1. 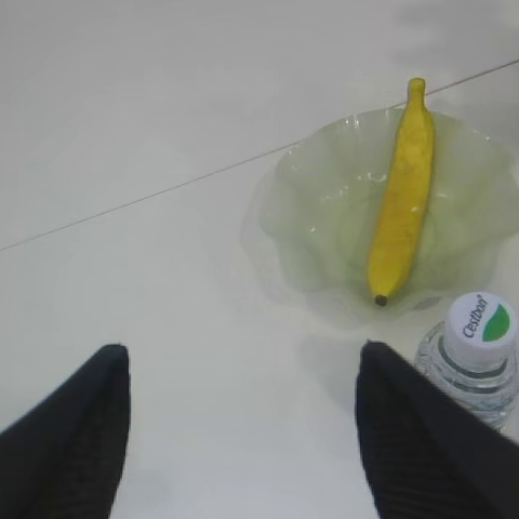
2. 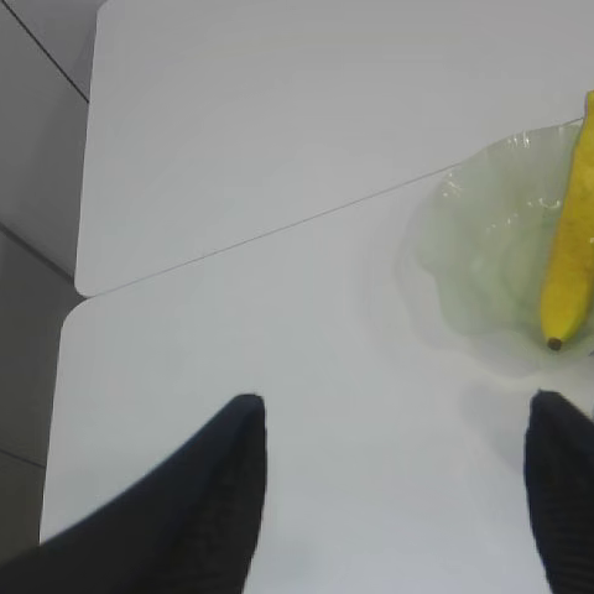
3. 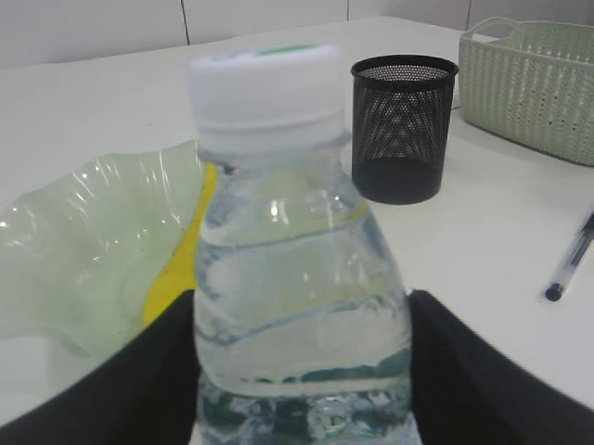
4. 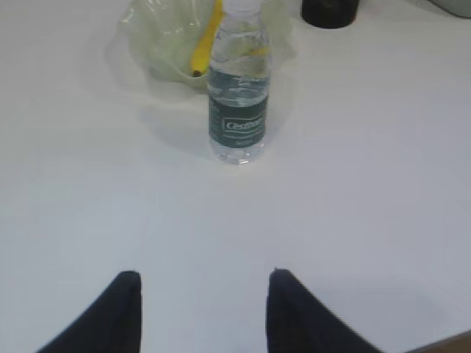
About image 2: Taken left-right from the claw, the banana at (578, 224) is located 14.9 centimetres to the right.
